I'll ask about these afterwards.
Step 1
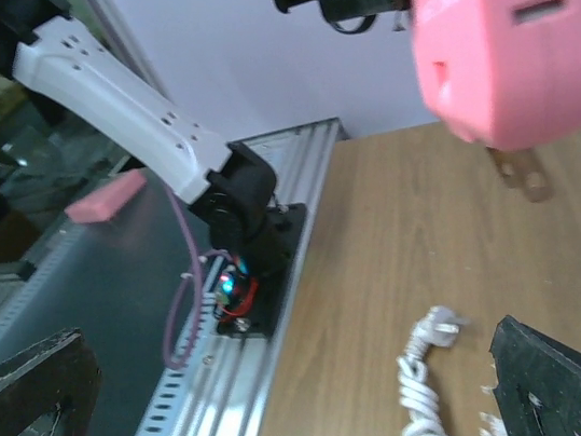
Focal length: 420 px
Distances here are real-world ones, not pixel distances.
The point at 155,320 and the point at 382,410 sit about 29.8 cm from each other.
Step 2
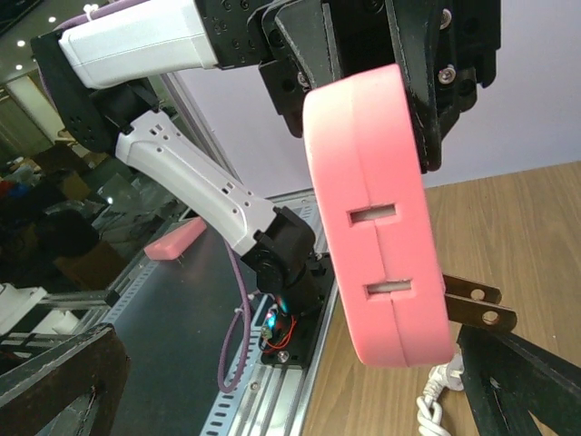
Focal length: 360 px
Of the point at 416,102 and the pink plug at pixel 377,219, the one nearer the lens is the pink plug at pixel 377,219.
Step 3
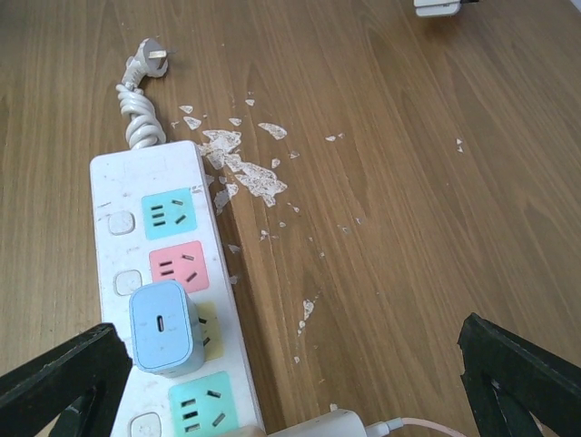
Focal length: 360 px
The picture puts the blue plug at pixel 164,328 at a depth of 17.1 cm.
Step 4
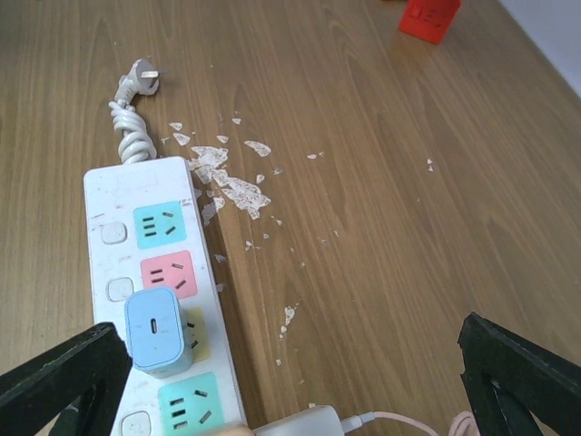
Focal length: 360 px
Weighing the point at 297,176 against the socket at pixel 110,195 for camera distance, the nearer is the socket at pixel 110,195.
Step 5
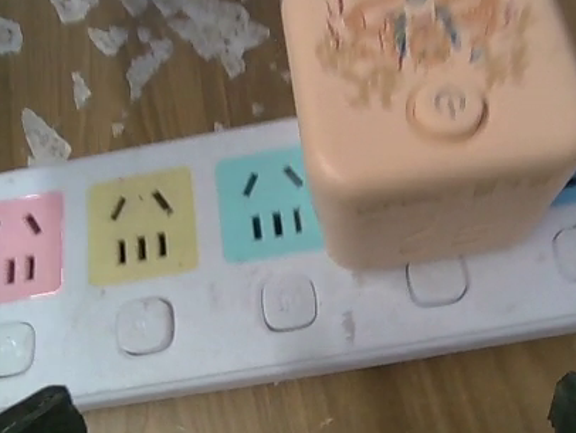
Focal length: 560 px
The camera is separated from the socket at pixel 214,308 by 16.0 cm.
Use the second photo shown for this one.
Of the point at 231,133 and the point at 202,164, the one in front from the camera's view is the point at 202,164.
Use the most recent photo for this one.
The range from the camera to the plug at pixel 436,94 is 10.3 cm.
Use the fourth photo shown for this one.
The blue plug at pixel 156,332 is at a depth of 18.6 cm.
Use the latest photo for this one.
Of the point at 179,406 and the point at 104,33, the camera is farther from the point at 104,33.
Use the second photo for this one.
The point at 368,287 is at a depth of 6.2 cm.
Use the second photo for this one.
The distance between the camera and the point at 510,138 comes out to 56.5 cm.
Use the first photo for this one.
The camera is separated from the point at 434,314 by 35.0 cm.
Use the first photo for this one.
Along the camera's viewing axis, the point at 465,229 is 44.1 cm out.
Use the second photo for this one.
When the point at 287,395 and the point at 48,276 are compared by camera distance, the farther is the point at 48,276.
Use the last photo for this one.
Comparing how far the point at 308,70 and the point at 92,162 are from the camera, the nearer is the point at 308,70.
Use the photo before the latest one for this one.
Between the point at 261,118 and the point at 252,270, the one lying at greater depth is the point at 261,118.
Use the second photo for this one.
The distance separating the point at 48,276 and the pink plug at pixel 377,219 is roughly 374.6 cm.
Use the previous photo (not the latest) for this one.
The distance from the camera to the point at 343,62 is 42.1 cm.
